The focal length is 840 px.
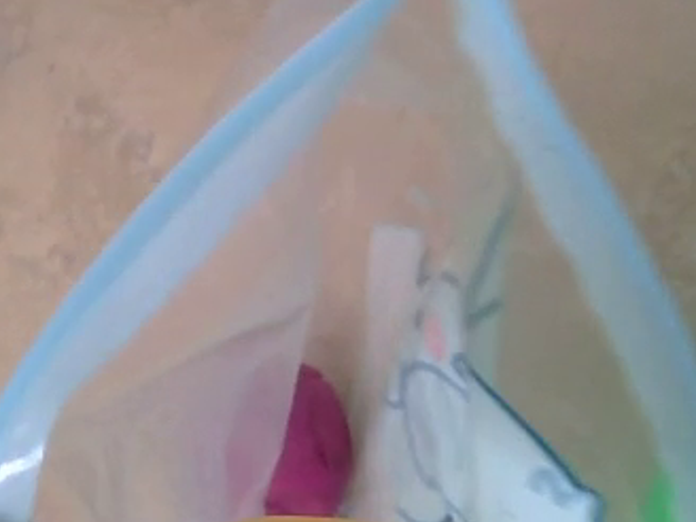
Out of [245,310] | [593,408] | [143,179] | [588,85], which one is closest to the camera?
[593,408]

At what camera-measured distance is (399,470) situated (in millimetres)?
346

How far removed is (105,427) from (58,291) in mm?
91

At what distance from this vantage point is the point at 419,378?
14.04 inches

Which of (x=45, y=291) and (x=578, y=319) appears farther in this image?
(x=45, y=291)

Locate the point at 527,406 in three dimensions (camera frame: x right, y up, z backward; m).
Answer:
(0.073, -0.060, -0.342)

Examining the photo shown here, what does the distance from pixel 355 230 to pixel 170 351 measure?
0.12 metres

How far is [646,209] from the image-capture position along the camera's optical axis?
1.138 feet

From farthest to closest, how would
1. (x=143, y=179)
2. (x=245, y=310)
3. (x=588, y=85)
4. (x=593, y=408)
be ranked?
(x=143, y=179), (x=245, y=310), (x=588, y=85), (x=593, y=408)

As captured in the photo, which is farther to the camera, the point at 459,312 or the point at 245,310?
the point at 245,310

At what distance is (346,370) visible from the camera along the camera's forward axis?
382 millimetres

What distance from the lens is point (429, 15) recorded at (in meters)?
0.41

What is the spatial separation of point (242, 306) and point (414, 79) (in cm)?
13.7

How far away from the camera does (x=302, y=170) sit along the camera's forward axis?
42.3 centimetres

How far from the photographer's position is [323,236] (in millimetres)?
407

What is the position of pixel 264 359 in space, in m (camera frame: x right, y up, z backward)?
(-0.040, -0.048, -0.397)

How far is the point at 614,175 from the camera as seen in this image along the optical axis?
356 millimetres

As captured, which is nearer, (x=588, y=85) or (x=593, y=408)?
(x=593, y=408)

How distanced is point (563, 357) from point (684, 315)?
0.05 m

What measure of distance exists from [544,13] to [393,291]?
140mm

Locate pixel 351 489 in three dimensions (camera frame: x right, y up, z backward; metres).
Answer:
(0.001, -0.100, -0.358)

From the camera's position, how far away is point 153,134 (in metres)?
0.47
